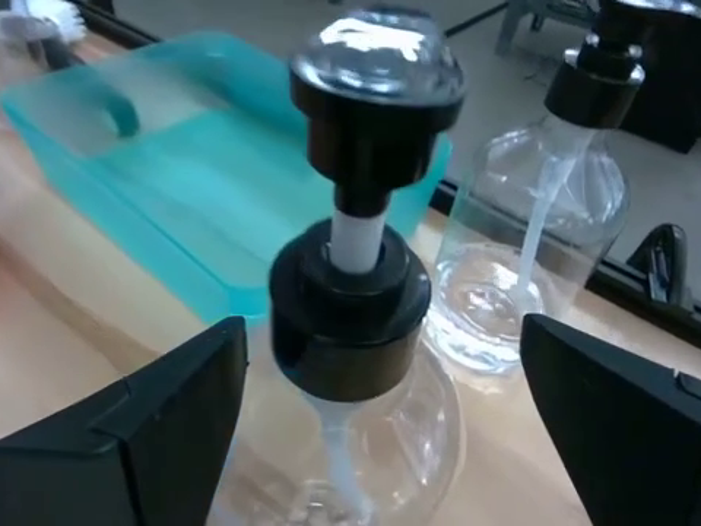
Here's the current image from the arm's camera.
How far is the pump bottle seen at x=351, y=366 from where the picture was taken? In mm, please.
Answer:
86 mm.
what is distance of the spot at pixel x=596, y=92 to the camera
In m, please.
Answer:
0.166 m.
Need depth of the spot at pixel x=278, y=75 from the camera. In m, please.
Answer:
0.387 m.
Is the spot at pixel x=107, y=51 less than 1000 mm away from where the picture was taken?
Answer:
Yes.
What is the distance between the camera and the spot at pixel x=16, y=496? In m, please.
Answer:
0.041 m.
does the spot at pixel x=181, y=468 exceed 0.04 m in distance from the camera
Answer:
Yes.
